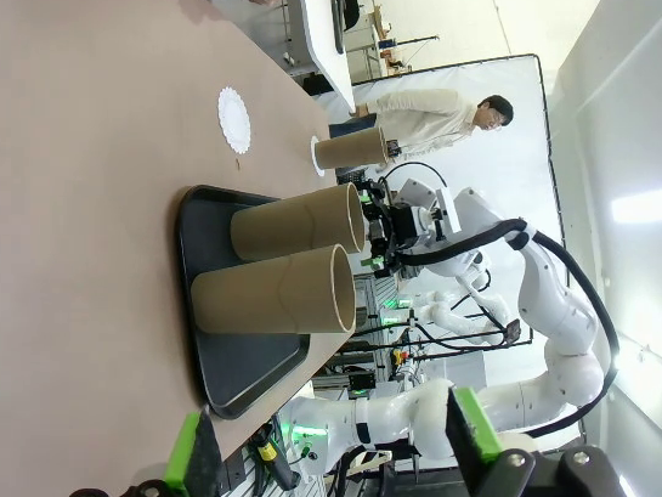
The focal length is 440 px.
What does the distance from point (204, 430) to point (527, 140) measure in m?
3.697

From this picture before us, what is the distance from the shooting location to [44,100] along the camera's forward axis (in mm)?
266

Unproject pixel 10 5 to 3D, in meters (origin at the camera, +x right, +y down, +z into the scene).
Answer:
(-0.233, -0.175, 0.223)

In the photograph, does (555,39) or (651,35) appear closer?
(651,35)

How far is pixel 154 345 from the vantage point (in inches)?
14.63

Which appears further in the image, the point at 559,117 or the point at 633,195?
the point at 559,117

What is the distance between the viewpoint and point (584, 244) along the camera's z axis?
363.8 cm

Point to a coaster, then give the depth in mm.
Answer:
(312, 145), 1010 mm

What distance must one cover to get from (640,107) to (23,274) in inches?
131.24

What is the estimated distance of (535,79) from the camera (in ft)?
10.436

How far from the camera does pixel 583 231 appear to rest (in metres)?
3.643

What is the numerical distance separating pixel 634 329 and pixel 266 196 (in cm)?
318.5

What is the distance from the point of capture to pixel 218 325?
1.403ft

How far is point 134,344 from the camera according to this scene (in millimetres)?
343

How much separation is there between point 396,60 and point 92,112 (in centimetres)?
391.4

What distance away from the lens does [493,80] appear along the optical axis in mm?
3274

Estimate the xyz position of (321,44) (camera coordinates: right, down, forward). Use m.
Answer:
(-0.032, -0.655, 1.315)

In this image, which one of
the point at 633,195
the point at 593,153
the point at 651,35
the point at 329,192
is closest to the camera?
the point at 329,192
